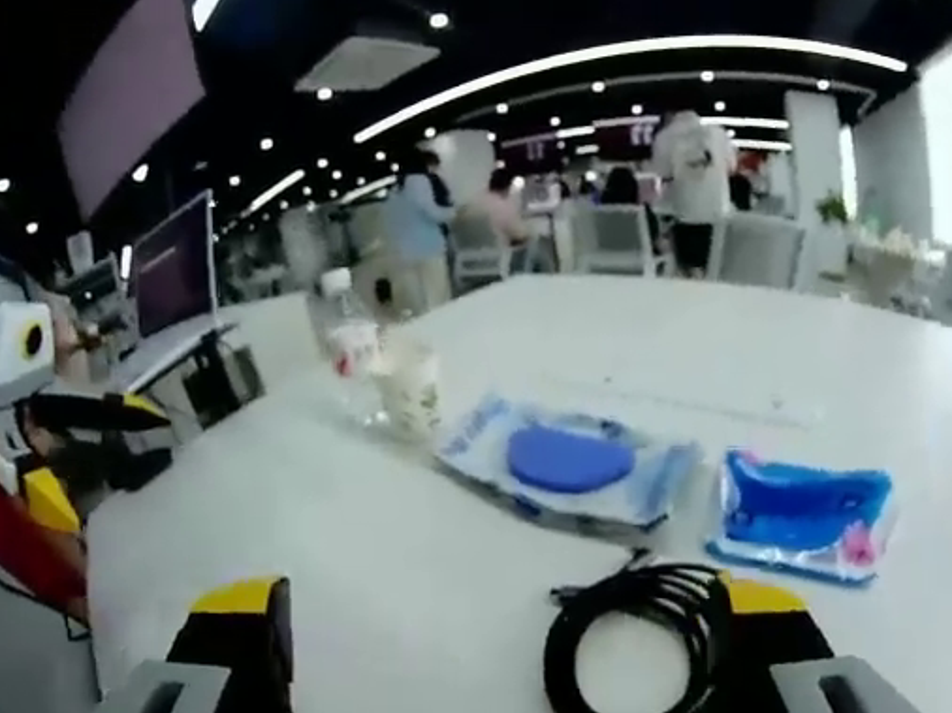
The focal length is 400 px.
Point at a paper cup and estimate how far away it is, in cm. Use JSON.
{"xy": [403, 371], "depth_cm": 35.8}
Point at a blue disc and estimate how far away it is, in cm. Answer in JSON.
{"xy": [550, 459], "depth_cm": 31.7}
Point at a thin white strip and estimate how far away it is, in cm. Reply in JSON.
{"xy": [294, 177], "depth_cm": 405.2}
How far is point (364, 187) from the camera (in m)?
4.63
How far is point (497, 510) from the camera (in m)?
0.29
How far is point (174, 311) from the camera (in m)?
0.56
